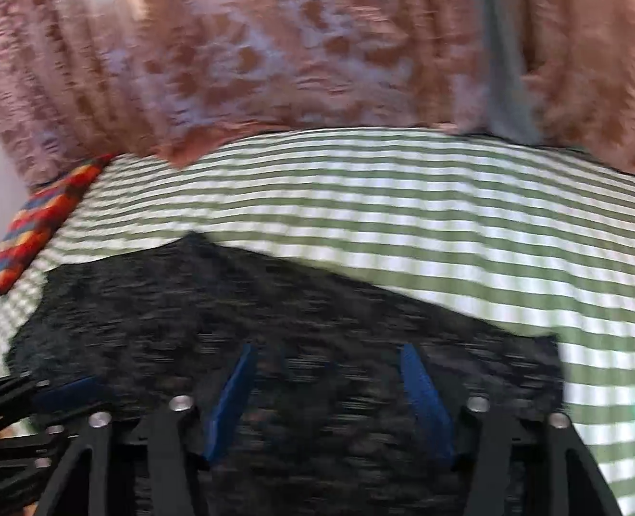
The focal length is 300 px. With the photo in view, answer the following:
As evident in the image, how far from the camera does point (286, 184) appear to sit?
0.329 meters

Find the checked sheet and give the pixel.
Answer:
[472, 221]

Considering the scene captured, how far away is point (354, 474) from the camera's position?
117 mm

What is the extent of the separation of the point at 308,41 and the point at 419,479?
479 millimetres

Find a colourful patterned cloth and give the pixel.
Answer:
[39, 226]

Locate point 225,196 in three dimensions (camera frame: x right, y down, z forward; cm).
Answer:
(-11.1, -7.5, 34.2)

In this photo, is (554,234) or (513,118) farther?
(513,118)

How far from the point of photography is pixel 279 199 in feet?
1.018

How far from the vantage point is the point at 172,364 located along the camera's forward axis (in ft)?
0.598

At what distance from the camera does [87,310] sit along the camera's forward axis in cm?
23.4

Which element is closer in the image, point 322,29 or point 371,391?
point 371,391

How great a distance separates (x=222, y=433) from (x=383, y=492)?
0.095 m

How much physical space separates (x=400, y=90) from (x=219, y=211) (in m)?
0.302

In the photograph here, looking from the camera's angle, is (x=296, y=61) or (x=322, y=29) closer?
(x=322, y=29)

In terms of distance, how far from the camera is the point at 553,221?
22.2 cm

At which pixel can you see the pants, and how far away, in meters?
(328, 433), 0.136 meters

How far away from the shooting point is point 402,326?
169 millimetres

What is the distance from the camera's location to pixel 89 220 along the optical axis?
442 millimetres

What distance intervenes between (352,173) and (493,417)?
0.959 feet

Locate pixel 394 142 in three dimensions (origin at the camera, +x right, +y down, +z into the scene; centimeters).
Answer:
(9.7, -14.9, 35.2)
